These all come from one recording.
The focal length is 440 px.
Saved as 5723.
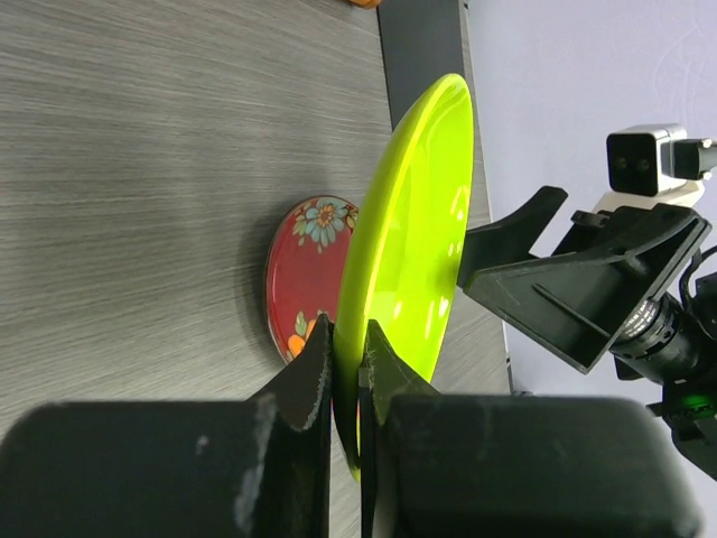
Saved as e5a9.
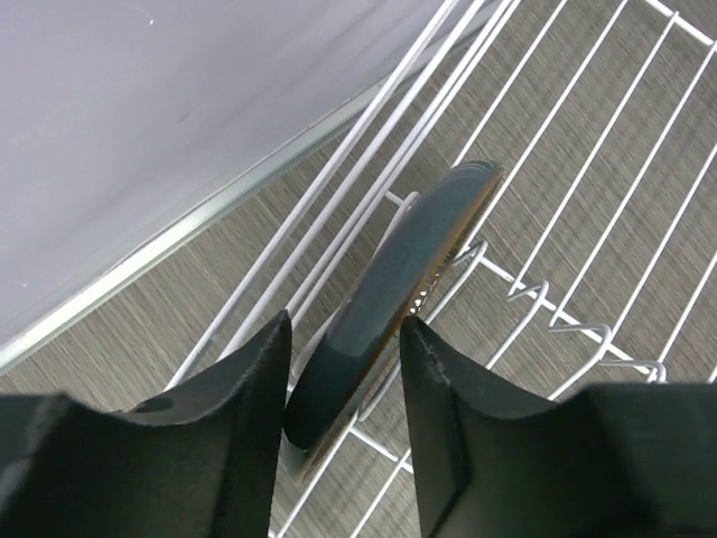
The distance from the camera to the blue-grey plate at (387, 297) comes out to 5 in.
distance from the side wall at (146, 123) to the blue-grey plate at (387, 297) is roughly 5 in
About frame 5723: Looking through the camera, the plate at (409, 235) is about 8 in away.
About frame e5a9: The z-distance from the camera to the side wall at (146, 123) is 7 in.
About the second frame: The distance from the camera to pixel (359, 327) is 5 in.
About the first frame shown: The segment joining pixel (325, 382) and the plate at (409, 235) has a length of 5 in.
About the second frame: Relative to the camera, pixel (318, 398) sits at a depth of 5 in.
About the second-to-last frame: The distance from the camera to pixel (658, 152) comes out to 10 in.
